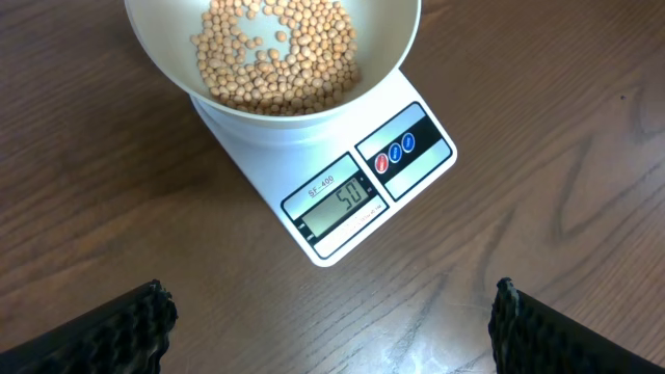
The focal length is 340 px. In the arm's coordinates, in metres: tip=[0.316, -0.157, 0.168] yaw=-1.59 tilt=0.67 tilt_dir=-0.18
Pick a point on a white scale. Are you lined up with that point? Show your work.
White scale: at (336, 172)
Spot straight below the gripper: (305, 274)
Offset right in the image: about 0.021 m
Offset up in the image: about 0.077 m
Image right, in the arm's axes = (cos(yaw), sin(yaw)) = (cos(-1.59), sin(-1.59)) = (-0.019, -1.000)
Image up, in the arm's axes = (-sin(yaw), cos(yaw)) = (1.000, -0.019)
Move = offset right * image right + offset up * image up = 0.021 * (-0.019, -1.000) + 0.077 * (1.000, -0.019) = (0.077, -0.022) m
Target = tip + move = (0.316, -0.157) + (0.077, -0.022) = (0.393, -0.179) m
Distance to move = sqrt(0.077^2 + (-0.022)^2) = 0.080 m
Lined up (within 0.02 m)? 0.080 >= 0.02, so no
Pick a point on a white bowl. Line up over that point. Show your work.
White bowl: at (164, 20)
Spot straight below the gripper: (305, 274)
Offset right in the image: about -0.095 m
Offset up in the image: about 0.156 m
Image right, in the arm's axes = (cos(yaw), sin(yaw)) = (cos(-1.59), sin(-1.59)) = (-0.019, -1.000)
Image up, in the arm's axes = (-sin(yaw), cos(yaw)) = (1.000, -0.019)
Move = offset right * image right + offset up * image up = -0.095 * (-0.019, -1.000) + 0.156 * (1.000, -0.019) = (0.158, 0.092) m
Target = tip + move = (0.316, -0.157) + (0.158, 0.092) = (0.474, -0.065) m
Distance to move = sqrt(0.158^2 + 0.092^2) = 0.183 m
Lined up already (within 0.02 m)? 0.183 >= 0.02, so no
